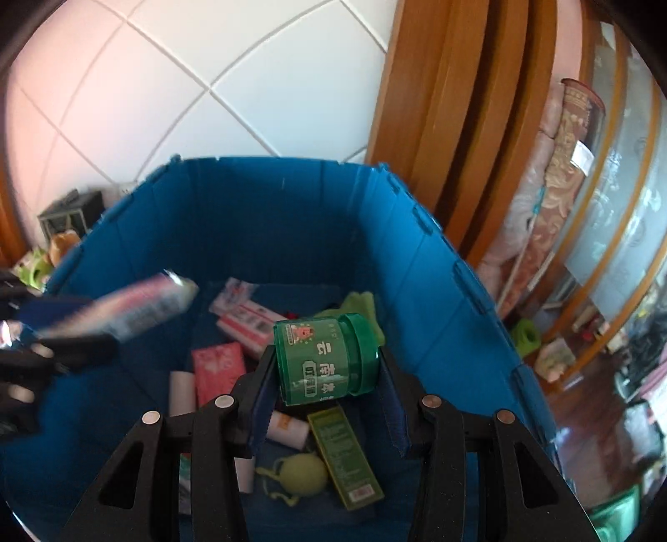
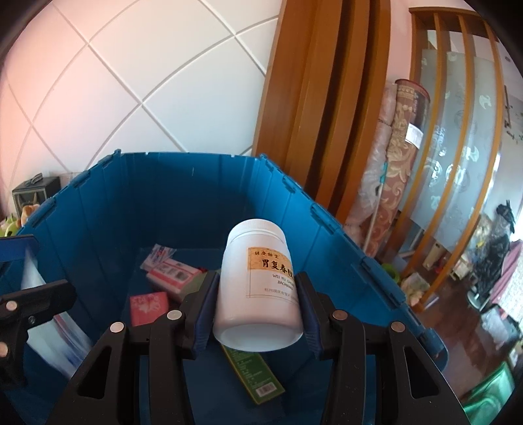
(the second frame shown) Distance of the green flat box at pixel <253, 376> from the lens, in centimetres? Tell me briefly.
26.1 centimeters or so.

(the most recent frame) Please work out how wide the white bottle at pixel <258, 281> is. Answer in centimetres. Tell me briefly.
Best guess: 4.0 centimeters.

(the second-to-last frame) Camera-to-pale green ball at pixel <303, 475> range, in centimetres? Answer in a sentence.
The pale green ball at pixel <303, 475> sits about 26.8 centimeters away.

